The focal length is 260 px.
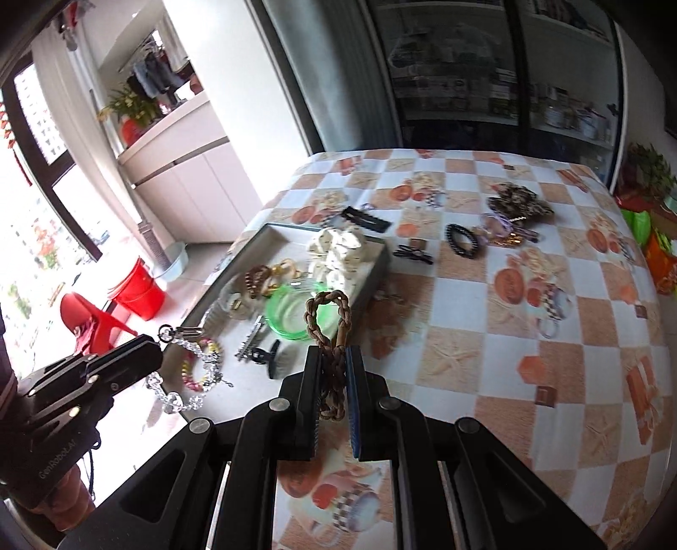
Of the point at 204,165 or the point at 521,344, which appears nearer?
the point at 521,344

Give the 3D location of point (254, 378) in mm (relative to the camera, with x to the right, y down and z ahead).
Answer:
(-86, 101, 269)

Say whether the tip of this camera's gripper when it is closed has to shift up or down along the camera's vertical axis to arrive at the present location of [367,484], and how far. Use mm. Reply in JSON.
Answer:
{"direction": "down", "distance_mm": 133}

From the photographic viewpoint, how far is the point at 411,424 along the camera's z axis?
2.67 inches

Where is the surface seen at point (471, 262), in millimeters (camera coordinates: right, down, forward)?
(174, -32, 289)

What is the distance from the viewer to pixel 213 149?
0.879 meters

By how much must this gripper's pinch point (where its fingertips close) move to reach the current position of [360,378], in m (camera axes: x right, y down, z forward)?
(0.010, -0.002, -0.035)

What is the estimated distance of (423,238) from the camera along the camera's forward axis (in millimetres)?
336

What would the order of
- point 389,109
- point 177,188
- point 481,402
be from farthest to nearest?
point 177,188 → point 389,109 → point 481,402

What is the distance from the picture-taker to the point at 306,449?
6.4 cm

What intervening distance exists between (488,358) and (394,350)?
0.097 m

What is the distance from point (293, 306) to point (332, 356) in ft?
0.662

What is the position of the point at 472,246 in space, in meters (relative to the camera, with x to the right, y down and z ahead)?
(0.179, -0.053, 0.294)

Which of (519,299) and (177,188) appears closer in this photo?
(519,299)

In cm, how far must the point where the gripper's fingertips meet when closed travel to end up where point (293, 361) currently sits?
15.2

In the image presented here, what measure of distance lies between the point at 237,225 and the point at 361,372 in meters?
1.324

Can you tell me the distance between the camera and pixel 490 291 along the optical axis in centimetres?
25.7

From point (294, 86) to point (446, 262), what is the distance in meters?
0.583

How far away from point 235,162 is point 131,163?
835 millimetres

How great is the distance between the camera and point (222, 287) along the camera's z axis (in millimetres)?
356

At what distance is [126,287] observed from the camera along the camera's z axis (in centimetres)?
114.7

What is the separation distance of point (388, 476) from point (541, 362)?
183 mm

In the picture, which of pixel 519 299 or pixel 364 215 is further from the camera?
pixel 364 215

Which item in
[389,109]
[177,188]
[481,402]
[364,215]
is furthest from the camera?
[177,188]

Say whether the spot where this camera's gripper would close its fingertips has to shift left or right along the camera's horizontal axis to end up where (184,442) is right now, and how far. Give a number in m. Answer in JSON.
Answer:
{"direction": "left", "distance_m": 0.043}

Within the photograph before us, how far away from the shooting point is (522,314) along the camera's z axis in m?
0.227

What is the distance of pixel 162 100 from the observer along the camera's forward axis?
44.33 inches
